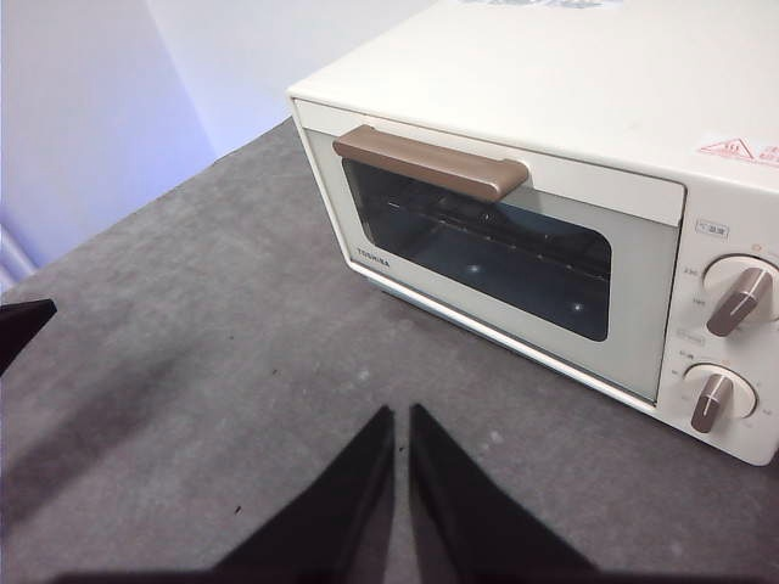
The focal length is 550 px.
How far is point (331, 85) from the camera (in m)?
0.374
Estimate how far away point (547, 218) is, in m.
0.301
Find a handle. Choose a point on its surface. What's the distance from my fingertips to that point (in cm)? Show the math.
Where the fingertips would meet: pixel (403, 422), depth ~ 12.3 cm
Handle: pixel (485, 179), depth ~ 28.1 cm
Ahead = object depth - fingertip depth = 28.1 - 12.3 = 15.8 cm
Right of the fingertips ~ 4.3 cm
Down from the fingertips ~ -8.6 cm
Total distance = sqrt(ahead**2 + right**2 + down**2) = sqrt(15.8**2 + 4.3**2 + (-8.6)**2) = 18.5 cm
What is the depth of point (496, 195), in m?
0.277
